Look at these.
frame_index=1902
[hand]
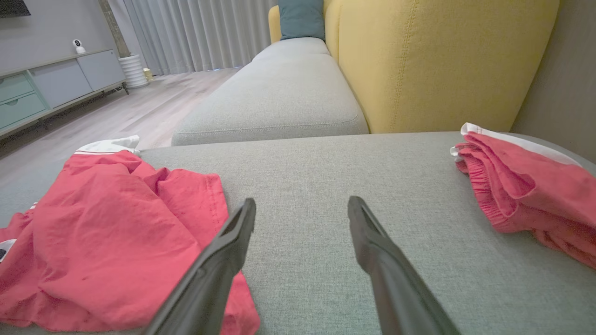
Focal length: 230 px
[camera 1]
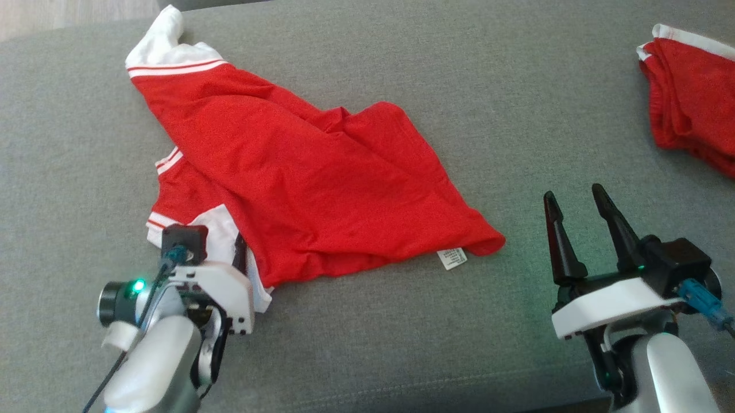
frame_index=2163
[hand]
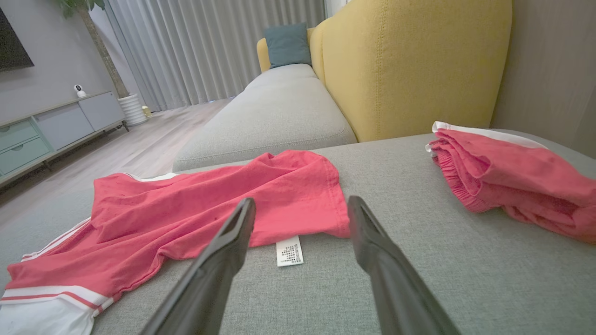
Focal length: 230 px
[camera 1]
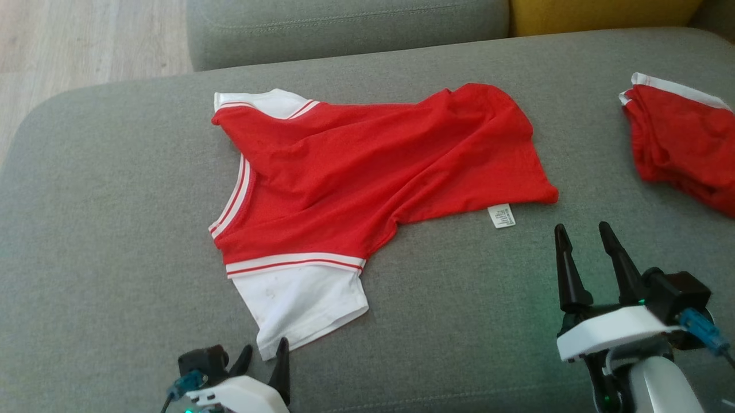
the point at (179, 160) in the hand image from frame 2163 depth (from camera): 66.5 cm
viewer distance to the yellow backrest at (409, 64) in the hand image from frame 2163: 47.9 cm
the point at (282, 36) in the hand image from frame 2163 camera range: 244.1 cm
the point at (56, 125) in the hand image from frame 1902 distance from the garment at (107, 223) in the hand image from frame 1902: 272.6 cm
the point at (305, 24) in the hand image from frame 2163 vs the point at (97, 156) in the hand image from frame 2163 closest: the point at (97, 156) in the hand image from frame 2163
